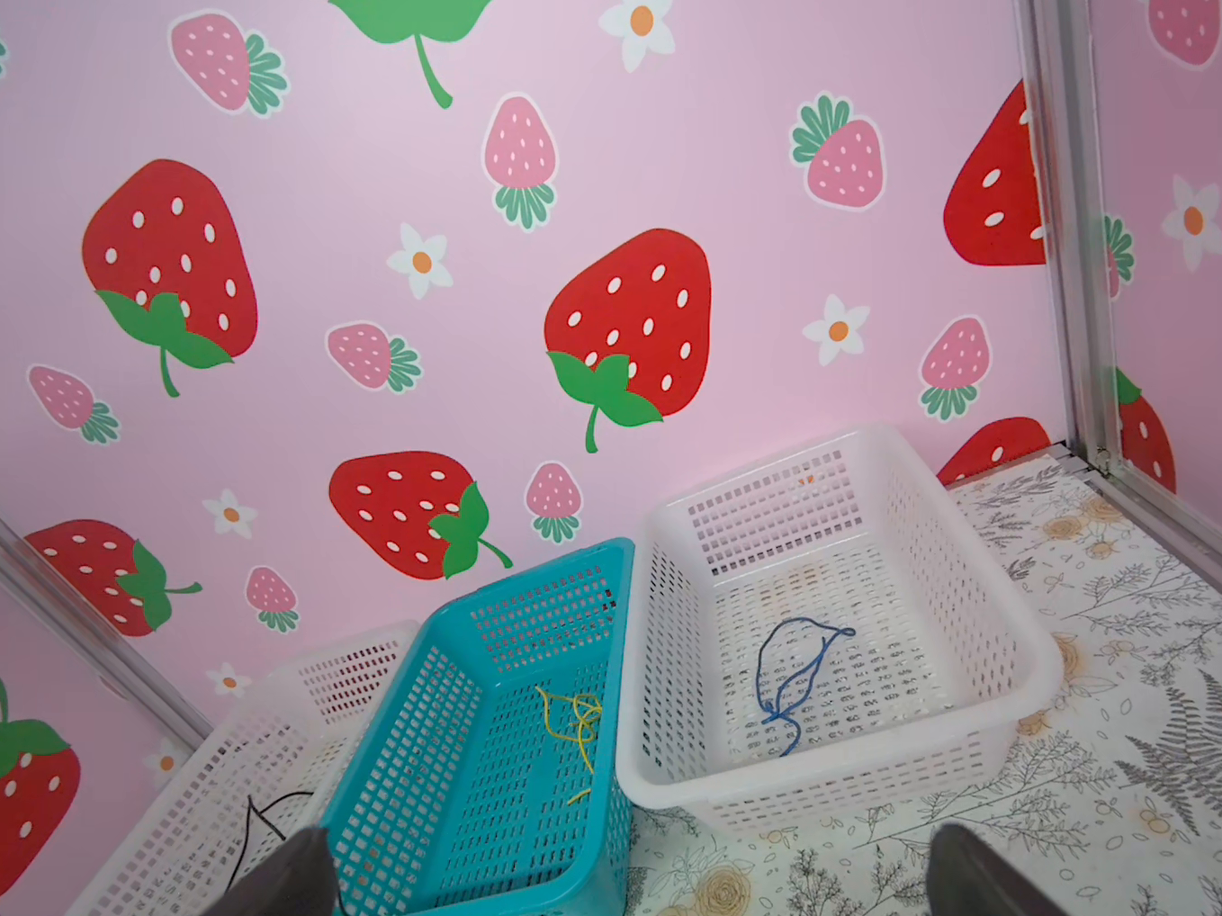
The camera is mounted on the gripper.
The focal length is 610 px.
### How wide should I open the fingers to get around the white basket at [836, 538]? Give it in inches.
Maybe 10.3 inches.

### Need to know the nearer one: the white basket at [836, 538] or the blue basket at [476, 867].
It looks like the blue basket is nearer.

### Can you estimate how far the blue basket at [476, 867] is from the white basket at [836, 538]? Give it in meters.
Somewhere around 0.443 meters.

